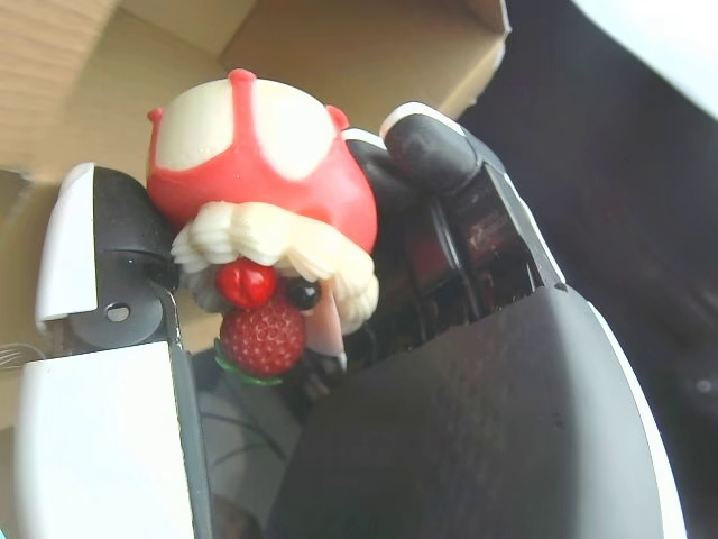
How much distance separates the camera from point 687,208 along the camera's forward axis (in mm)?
357

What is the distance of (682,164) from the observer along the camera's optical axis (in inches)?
13.80

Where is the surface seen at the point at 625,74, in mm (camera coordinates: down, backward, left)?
(-204, -350, -232)

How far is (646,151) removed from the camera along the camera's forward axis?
1.196 ft

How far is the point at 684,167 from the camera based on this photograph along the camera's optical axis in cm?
35.0

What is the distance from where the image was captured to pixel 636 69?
0.343m

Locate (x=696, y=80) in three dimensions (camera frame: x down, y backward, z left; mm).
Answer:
(-179, -312, -271)

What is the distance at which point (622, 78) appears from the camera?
35.3 cm

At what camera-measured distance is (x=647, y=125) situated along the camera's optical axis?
1.171ft

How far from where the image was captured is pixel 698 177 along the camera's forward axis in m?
0.346

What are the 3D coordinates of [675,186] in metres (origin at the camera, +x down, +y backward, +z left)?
(-0.098, -0.359, -0.287)

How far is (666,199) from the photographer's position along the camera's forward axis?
366 mm
